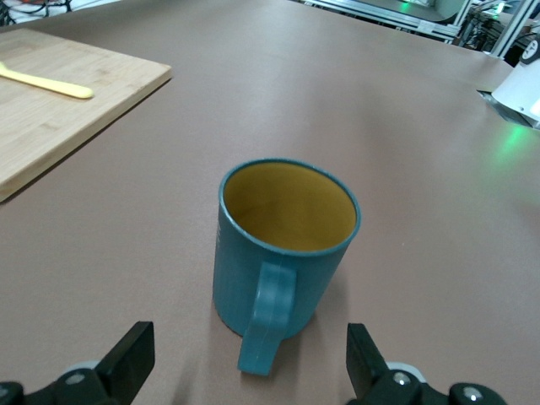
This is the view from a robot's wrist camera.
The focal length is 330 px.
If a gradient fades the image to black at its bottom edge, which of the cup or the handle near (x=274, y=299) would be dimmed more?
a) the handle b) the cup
a) the handle
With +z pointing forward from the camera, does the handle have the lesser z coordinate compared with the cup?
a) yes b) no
a) yes
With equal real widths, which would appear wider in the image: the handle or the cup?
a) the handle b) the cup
a) the handle
